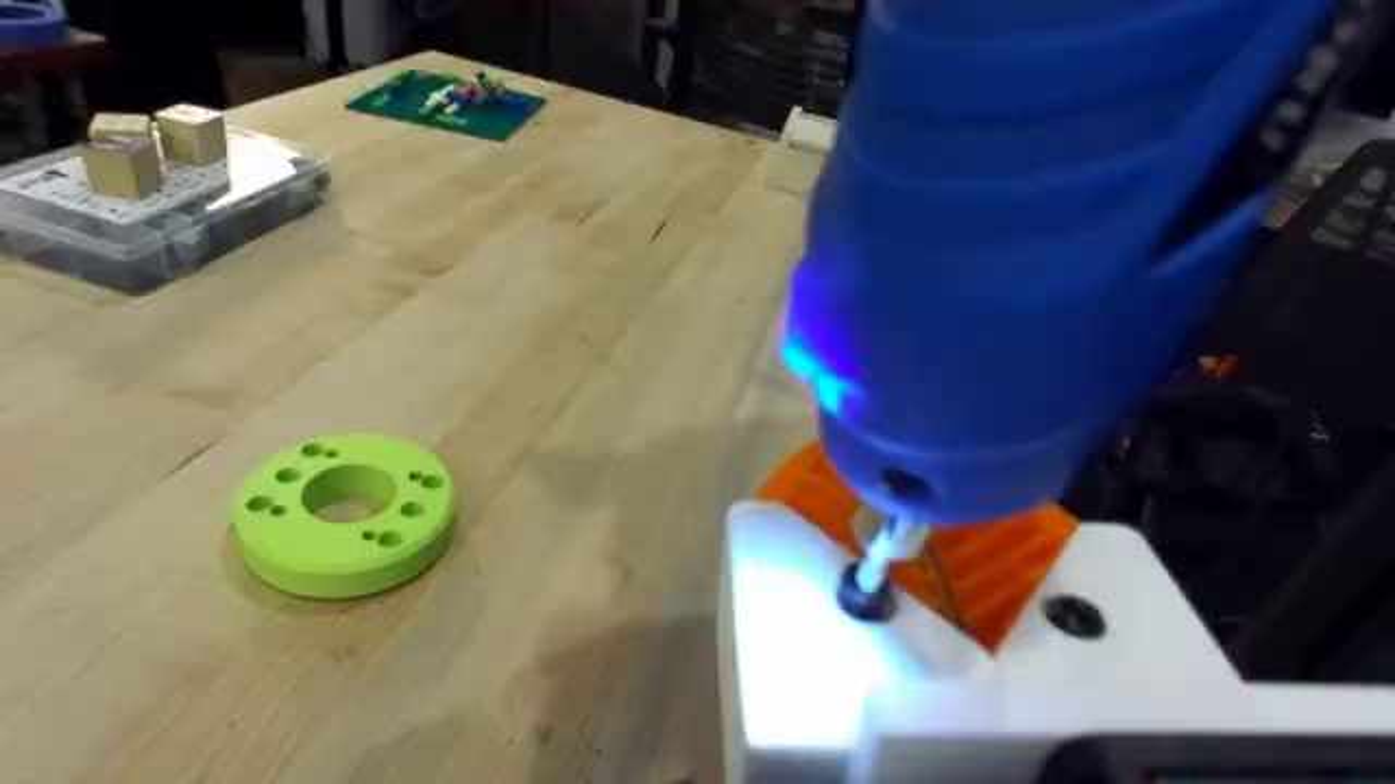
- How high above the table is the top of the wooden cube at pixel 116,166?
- Its top is 6.5 centimeters up.
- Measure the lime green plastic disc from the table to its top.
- It stands 2.1 centimeters high.
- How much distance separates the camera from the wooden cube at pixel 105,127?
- Maybe 50.0 centimeters.
